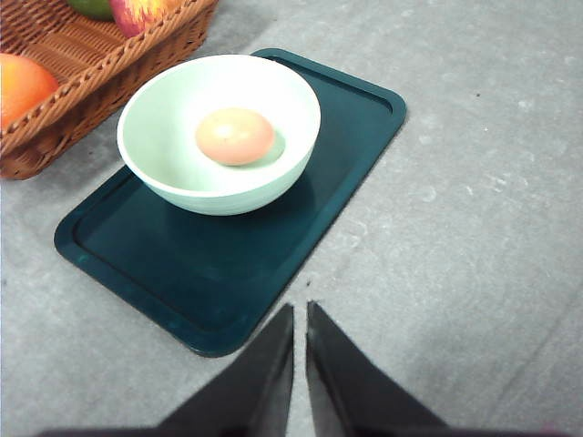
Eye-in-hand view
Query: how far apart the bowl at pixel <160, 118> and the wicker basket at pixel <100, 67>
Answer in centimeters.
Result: It comes to 6.4 centimeters.
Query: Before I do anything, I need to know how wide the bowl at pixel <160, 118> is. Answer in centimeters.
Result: Approximately 12.5 centimeters.
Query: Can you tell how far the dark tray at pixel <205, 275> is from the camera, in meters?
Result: 0.275 meters or so.
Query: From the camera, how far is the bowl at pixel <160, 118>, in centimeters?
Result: Looks like 29.4 centimeters.
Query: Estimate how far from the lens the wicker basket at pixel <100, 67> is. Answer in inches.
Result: 12.0 inches, roughly.
